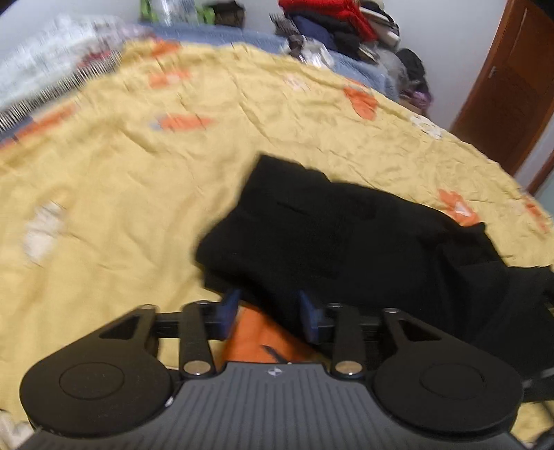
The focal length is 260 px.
How much extra depth does the pants seen at (x=332, y=235) have over the point at (x=60, y=298) (millimeters)? Answer in JSON.
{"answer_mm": 78}
How far does the camera sit from the bedspread seen at (x=121, y=180) (millimeters)? Answer in JSON.
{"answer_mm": 232}
Camera-to-point at (x=152, y=130) range (millimeters)? Answer in JSON.
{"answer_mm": 287}
How far from the camera would you say the point at (x=347, y=38) is (millimeters)? Answer in JSON.
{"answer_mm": 1228}
Depth of the point at (x=117, y=91) from the viewer (millimeters)? Answer in JSON.
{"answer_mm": 344}
So how far is the bedspread seen at (x=121, y=180) from the pants seen at (x=332, y=235) (millimeters)? Answer in JSON.
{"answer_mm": 219}
